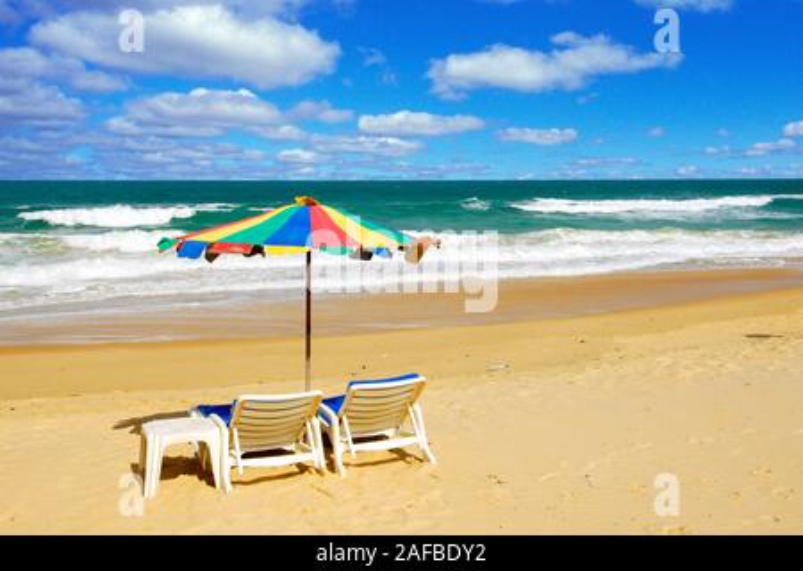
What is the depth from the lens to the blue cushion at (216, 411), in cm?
592.4
